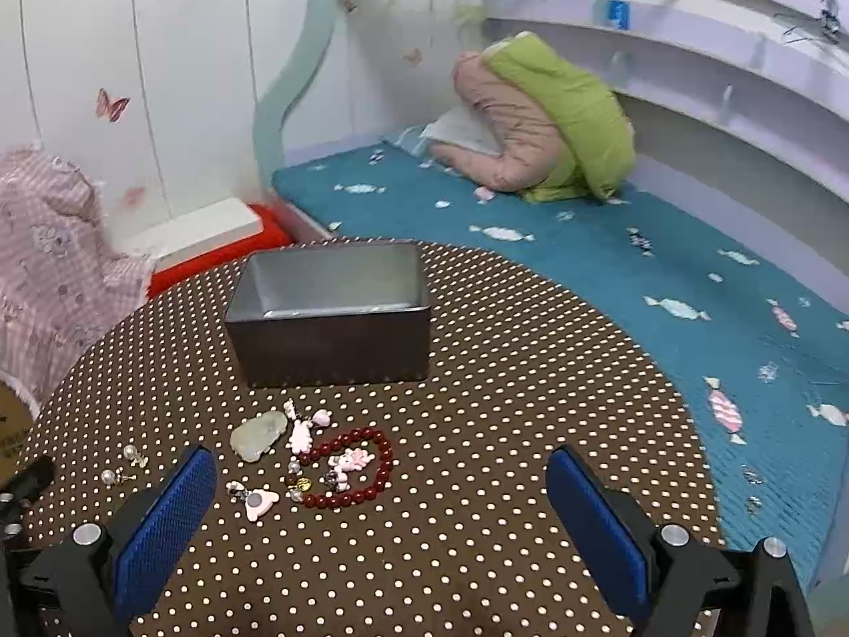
Input: how wide would u say the grey box is
Output: About 14.1 centimeters
Input: From where this photo was taken, how far away is the grey box?
Output: About 26.8 centimeters
